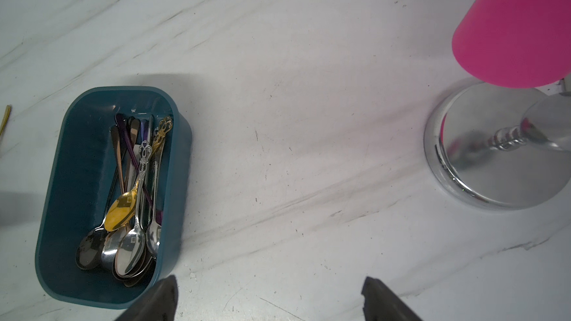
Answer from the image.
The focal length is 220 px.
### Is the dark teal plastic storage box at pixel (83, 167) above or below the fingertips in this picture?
Above.

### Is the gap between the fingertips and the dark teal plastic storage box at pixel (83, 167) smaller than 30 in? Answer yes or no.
Yes.

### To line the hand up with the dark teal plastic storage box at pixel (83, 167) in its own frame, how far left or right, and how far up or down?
Left 10.5 in, down 2.0 in.

